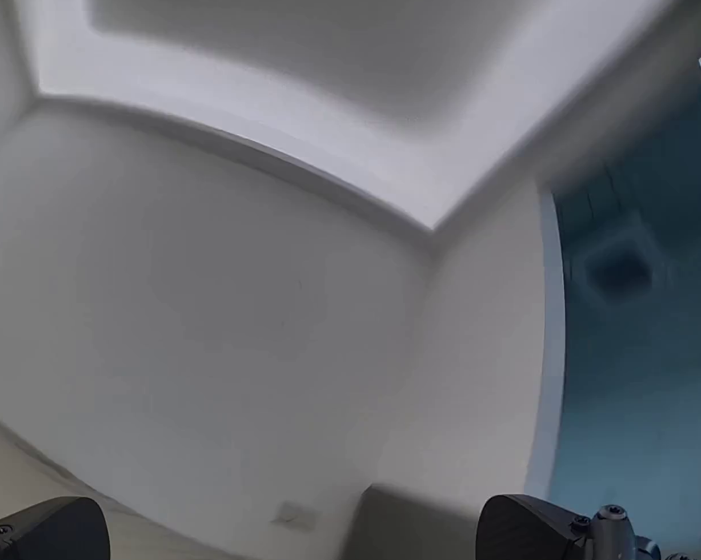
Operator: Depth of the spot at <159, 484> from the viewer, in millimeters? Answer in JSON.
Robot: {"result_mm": 965}
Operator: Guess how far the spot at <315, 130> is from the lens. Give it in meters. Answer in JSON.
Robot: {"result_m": 1.727}
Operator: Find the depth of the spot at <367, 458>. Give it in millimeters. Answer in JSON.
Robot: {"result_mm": 1295}
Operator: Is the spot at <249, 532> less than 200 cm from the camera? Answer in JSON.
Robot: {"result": true}
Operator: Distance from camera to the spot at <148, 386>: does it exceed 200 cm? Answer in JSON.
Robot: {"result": false}
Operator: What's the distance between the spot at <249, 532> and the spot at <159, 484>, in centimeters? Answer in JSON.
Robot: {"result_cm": 43.6}
